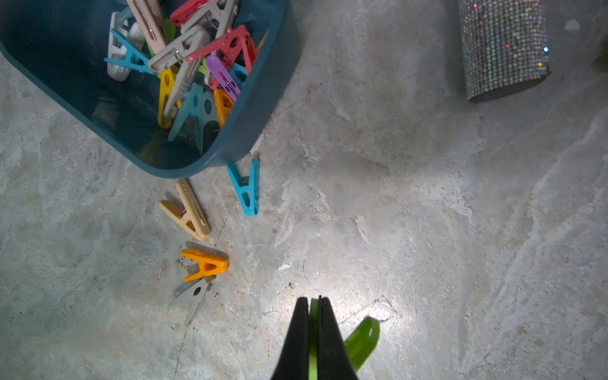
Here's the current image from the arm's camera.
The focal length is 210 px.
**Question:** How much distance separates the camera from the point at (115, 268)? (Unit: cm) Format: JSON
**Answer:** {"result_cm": 23.6}

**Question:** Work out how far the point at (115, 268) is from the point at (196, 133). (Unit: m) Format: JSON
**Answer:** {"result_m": 0.173}

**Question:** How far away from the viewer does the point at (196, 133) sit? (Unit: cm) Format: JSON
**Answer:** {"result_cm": 20.1}

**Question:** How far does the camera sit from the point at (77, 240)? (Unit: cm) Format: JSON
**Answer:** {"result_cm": 24.5}

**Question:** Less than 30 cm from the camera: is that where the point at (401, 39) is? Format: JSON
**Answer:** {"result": true}

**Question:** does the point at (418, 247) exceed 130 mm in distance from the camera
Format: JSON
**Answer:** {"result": true}

